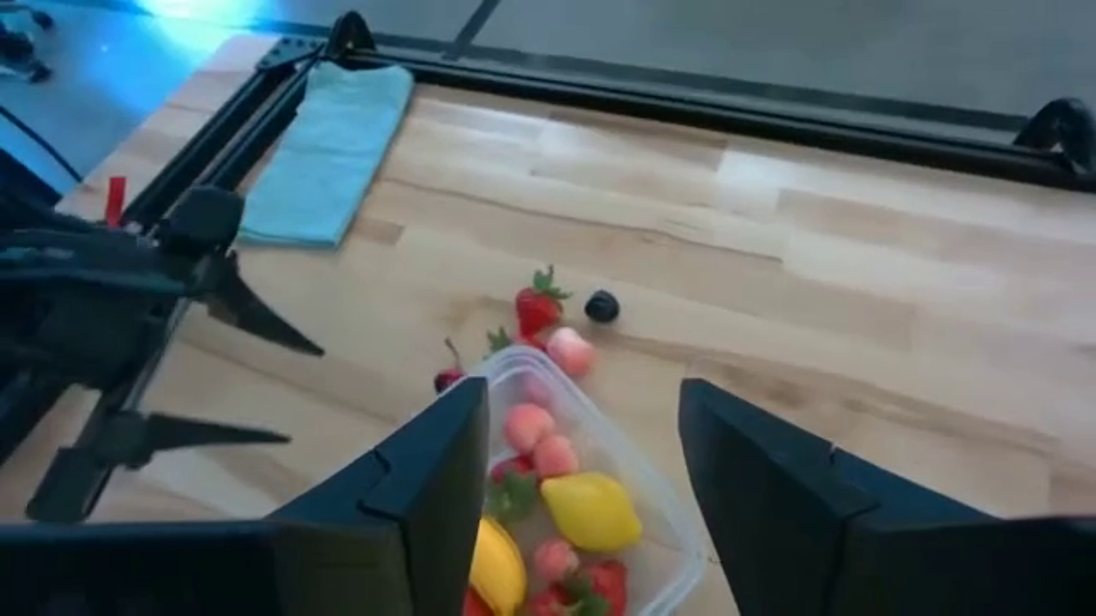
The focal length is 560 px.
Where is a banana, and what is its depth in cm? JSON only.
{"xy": [500, 582], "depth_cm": 31.0}
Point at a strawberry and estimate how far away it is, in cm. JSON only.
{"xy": [538, 300], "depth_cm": 41.2}
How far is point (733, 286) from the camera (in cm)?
42.8
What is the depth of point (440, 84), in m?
0.60
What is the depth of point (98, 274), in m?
0.26
